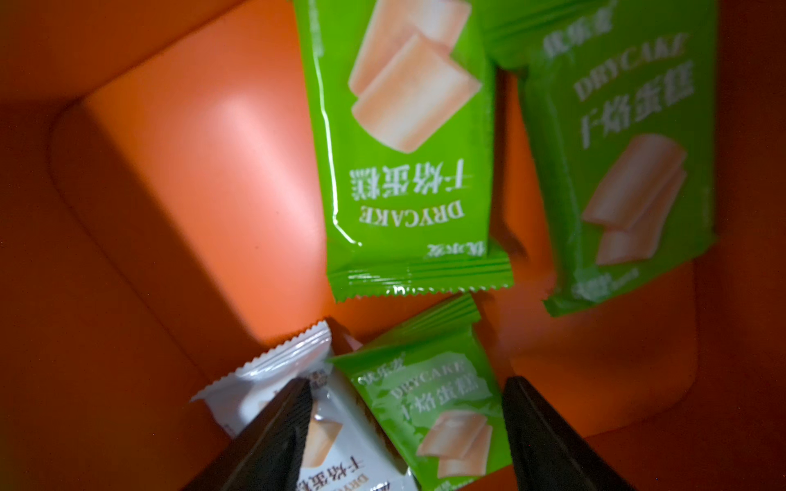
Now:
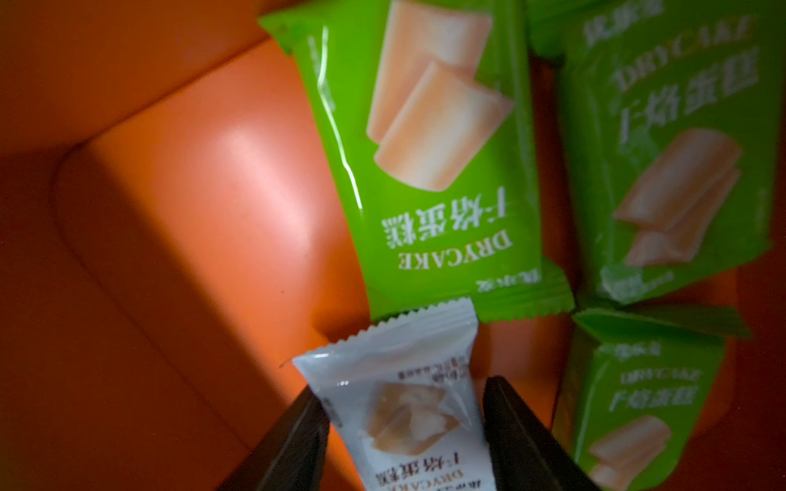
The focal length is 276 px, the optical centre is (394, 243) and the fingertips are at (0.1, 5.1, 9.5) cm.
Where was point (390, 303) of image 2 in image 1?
[347, 255]
